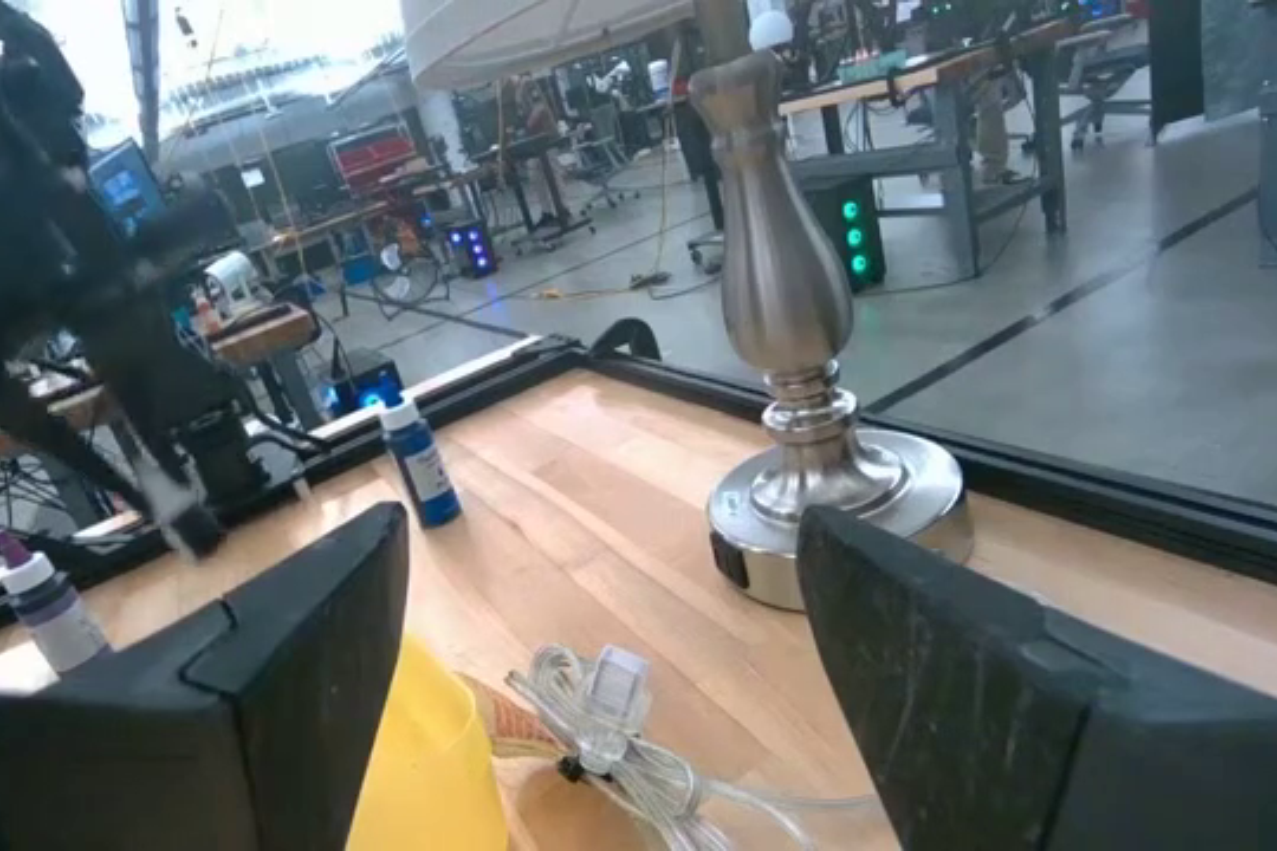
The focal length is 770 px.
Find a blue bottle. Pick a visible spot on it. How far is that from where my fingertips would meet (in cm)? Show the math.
Where the fingertips would meet: pixel (615, 557), depth ~ 10.9 cm
Blue bottle: pixel (405, 426), depth ~ 56.6 cm
Forward = object depth - fingertip depth = 56.6 - 10.9 = 45.7 cm
Right of the fingertips ~ -11.1 cm
Down from the fingertips ~ -1.8 cm
Distance = sqrt(forward**2 + right**2 + down**2) = sqrt(45.7**2 + (-11.1)**2 + (-1.8)**2) = 47.1 cm
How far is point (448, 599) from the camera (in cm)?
48.7
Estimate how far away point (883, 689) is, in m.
0.09
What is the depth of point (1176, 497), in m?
0.35
